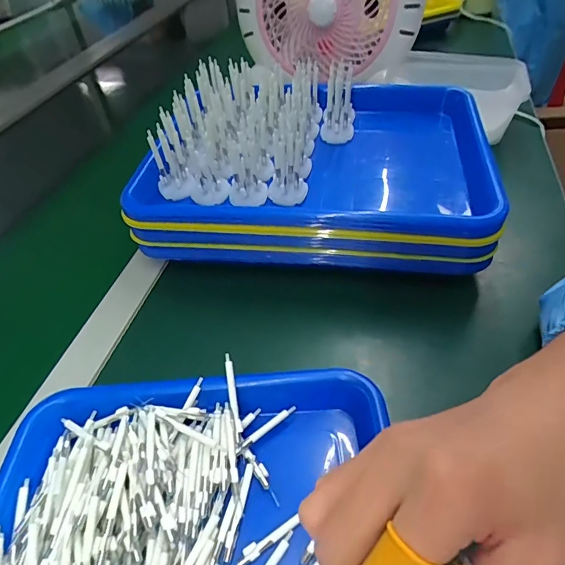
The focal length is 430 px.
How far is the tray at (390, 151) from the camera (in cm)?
41.6
